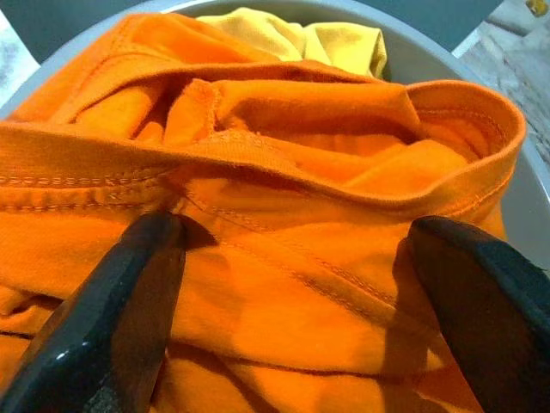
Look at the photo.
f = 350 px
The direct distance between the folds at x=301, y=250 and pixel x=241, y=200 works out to 2.2 cm.
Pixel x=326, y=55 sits 18.4 cm from the camera.
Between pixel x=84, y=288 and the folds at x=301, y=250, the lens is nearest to pixel x=84, y=288.
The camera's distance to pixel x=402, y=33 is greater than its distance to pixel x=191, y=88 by 9.7 cm.
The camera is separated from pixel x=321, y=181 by 9.5 cm.
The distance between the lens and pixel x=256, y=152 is 9.6 cm.
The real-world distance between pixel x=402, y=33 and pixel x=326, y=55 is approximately 5.8 cm.
